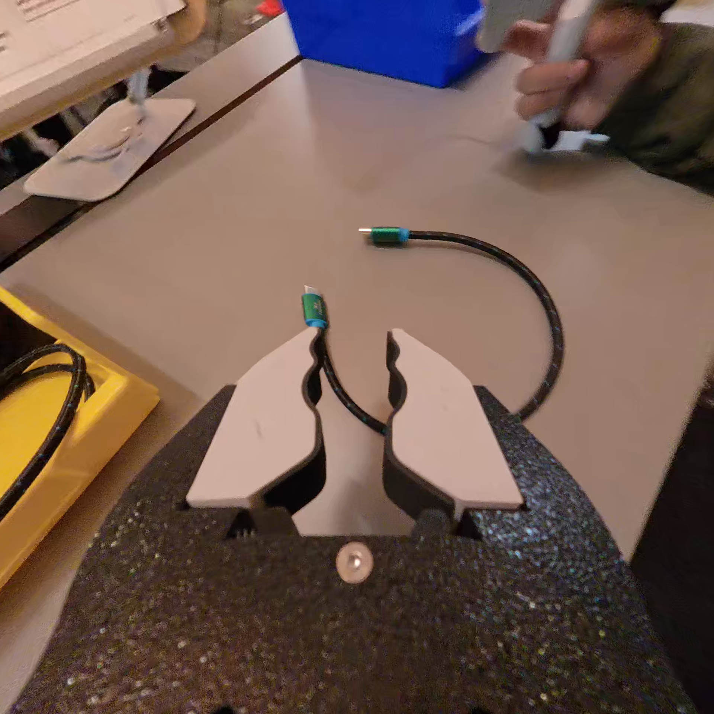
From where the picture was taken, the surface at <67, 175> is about 400 mm away.
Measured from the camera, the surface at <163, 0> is 305 mm away.
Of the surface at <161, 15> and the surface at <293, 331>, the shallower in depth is the surface at <293, 331>.
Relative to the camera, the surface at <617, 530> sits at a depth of 158 mm.
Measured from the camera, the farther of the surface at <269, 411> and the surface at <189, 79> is the surface at <189, 79>.
